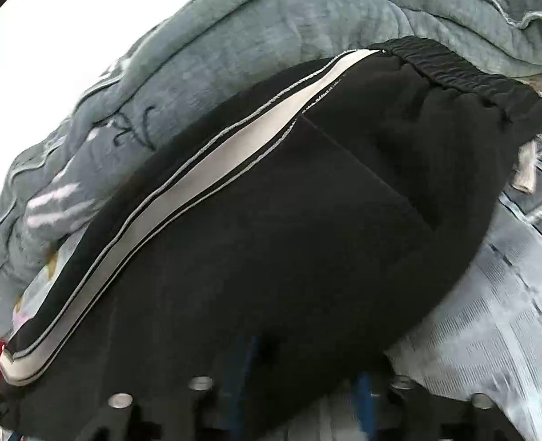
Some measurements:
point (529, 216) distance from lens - 3 in
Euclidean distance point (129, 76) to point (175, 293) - 10 in
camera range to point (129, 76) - 10 in
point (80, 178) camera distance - 12 in
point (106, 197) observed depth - 13 in
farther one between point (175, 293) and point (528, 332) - Point (175, 293)
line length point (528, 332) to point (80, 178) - 17 in
